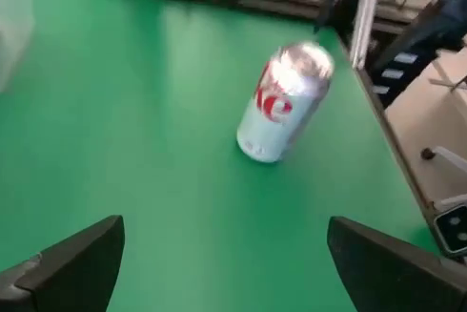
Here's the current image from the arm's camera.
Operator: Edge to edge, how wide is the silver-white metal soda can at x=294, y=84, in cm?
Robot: It's about 7 cm across.
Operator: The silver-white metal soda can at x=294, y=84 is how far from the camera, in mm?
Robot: Roughly 291 mm.
